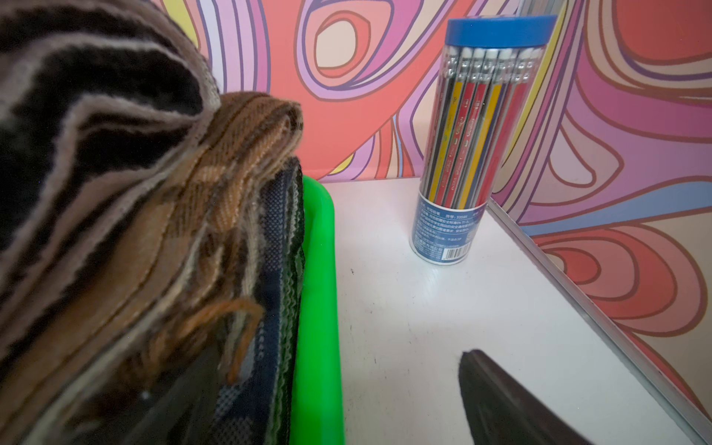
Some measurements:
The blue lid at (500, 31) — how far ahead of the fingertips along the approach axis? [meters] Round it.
0.13 meters
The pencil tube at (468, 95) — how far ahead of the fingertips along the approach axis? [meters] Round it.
0.14 meters
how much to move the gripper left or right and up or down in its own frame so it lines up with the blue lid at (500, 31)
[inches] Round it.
4 inches to the right, 5 inches up
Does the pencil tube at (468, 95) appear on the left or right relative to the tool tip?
right
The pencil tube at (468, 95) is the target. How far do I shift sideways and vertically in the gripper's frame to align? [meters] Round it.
0.09 meters to the right, 0.08 meters up
